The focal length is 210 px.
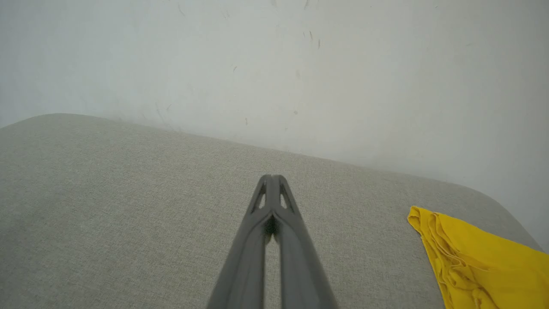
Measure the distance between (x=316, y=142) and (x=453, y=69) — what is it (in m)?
0.307

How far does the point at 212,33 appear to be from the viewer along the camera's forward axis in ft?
1.494

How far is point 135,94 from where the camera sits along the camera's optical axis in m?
0.597

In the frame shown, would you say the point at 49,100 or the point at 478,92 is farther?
the point at 49,100

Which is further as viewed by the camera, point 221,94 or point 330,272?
point 221,94

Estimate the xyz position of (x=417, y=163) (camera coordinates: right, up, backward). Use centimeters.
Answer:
(35.4, -2.4, -51.2)

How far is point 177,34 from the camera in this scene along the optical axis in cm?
47.5

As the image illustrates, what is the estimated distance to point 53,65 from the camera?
60.9 centimetres

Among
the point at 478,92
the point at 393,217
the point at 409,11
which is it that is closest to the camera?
the point at 393,217

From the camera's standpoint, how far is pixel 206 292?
0.193 meters

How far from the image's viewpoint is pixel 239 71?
19.29 inches

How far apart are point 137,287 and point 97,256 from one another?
60mm

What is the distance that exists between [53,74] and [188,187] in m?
0.713

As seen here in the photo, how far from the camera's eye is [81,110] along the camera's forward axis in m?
0.685

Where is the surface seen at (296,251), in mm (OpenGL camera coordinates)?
(7, -30, -64)

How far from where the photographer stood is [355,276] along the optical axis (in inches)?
8.64

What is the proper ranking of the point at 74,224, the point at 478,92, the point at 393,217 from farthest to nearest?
the point at 478,92
the point at 393,217
the point at 74,224

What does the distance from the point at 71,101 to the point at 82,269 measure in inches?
28.77

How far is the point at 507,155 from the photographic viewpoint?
0.449 m

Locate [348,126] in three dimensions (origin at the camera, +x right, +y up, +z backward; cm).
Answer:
(17.7, 6.4, -50.1)

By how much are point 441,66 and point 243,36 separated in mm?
396

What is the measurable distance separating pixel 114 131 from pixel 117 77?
0.232 m

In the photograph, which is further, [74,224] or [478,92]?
[478,92]
